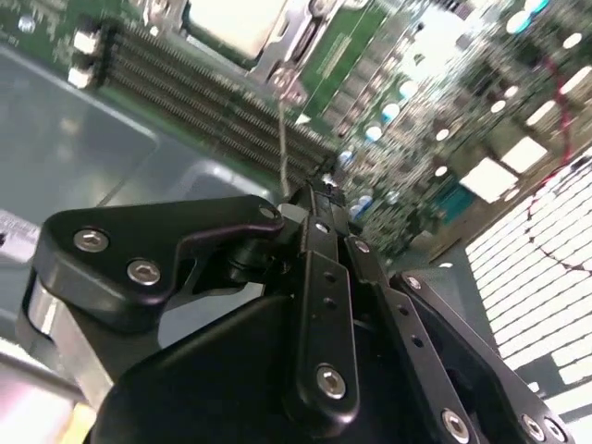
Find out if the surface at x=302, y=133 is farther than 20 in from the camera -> no
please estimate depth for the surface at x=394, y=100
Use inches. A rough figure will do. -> 8
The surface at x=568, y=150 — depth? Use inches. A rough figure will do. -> 6
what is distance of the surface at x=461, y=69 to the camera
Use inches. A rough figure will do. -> 7
